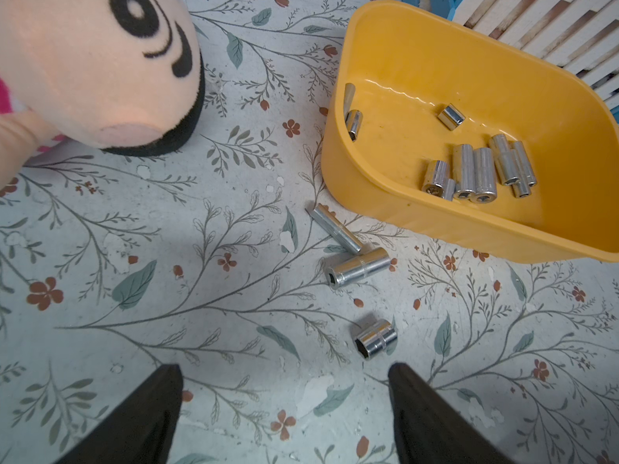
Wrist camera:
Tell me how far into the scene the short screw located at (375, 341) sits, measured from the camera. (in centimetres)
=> 17.8 centimetres
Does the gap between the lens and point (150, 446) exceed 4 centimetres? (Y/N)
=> Y
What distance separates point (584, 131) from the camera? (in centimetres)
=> 26.4 centimetres
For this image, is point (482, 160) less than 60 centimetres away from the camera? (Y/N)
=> Y
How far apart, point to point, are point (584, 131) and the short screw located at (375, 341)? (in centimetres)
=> 27.6 centimetres
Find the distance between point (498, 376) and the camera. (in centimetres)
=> 21.2 centimetres
